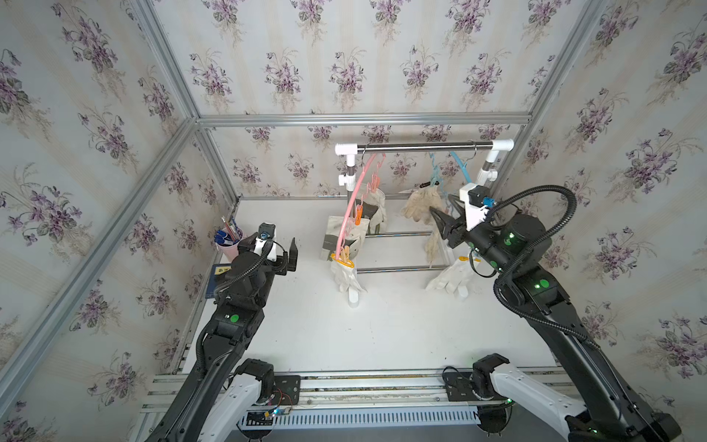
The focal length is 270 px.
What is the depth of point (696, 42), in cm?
54.3
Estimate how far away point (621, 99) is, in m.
0.69
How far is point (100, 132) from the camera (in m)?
0.62
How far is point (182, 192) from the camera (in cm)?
91.4
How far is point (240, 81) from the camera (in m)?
0.89
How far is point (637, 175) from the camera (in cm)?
65.3
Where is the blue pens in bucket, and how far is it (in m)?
(231, 234), 0.983 m
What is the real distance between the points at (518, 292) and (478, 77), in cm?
75.0
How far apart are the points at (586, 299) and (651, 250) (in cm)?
22.8
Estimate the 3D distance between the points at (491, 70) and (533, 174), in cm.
40.6
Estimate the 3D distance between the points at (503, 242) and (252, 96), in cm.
89.9
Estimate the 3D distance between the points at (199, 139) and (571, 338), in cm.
118.3
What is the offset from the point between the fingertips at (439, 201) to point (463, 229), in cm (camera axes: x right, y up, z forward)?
2.2, -6.3, -8.5
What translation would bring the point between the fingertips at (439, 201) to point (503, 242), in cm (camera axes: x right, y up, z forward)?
6.8, -8.4, -14.9
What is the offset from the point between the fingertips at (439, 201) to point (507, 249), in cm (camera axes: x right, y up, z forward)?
7.4, -9.8, -14.9
